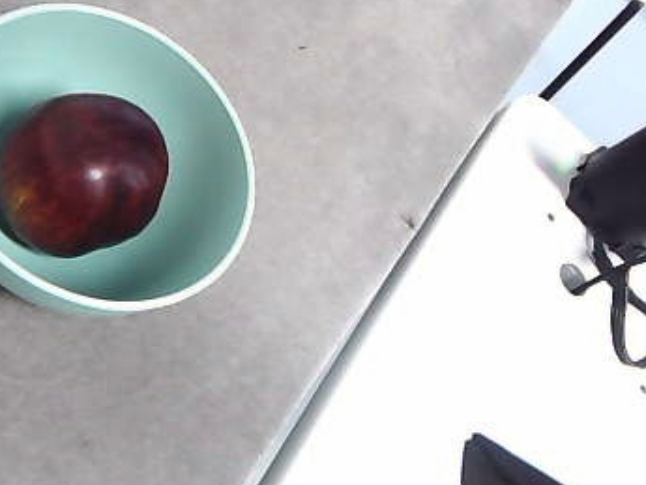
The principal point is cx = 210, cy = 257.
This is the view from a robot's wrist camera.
- Taking the point where the gripper's fingers meet when closed as the origin, give the x, y, z location of the dark maroon plum in millimeters along the camera axes, x forward, y left, z up.
= (167, 45, 60)
